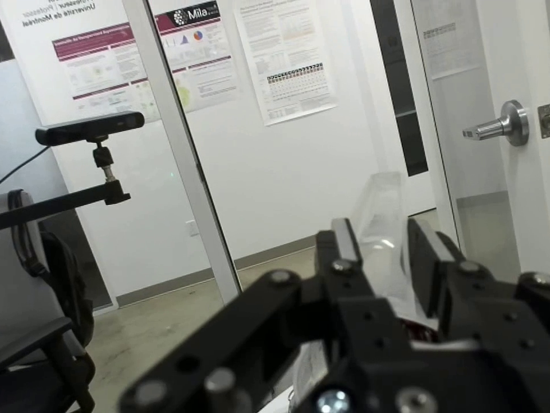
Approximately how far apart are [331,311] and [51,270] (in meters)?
1.568

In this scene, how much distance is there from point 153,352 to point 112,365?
9.74 inches

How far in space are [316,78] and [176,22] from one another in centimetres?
103.4

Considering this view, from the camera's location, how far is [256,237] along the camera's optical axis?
10.639 ft

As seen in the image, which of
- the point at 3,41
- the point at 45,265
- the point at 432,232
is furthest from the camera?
the point at 3,41

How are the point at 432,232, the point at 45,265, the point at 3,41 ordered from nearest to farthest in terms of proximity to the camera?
the point at 432,232
the point at 45,265
the point at 3,41

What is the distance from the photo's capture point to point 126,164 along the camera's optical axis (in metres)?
3.098

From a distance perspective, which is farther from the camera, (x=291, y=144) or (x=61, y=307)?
(x=291, y=144)

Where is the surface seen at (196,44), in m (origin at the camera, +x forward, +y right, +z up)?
(2.946, -0.536, 1.120)

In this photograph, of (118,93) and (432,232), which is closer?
(432,232)

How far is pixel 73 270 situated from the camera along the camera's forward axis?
4.988 ft

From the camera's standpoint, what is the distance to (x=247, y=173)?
10.294 ft

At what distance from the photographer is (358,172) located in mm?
3188

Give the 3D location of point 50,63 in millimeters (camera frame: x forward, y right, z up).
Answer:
(2880, -1478, 947)

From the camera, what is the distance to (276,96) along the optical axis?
3039 mm

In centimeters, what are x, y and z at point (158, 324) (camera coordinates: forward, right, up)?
(289.3, -78.3, -79.6)

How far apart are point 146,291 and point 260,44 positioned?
2021mm

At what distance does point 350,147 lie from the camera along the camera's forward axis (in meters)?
3.146

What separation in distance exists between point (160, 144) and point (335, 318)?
312.7 cm

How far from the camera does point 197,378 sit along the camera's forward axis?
0.290 feet

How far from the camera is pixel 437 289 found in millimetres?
134

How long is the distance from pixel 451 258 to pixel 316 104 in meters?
3.041

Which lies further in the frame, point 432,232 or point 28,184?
point 28,184
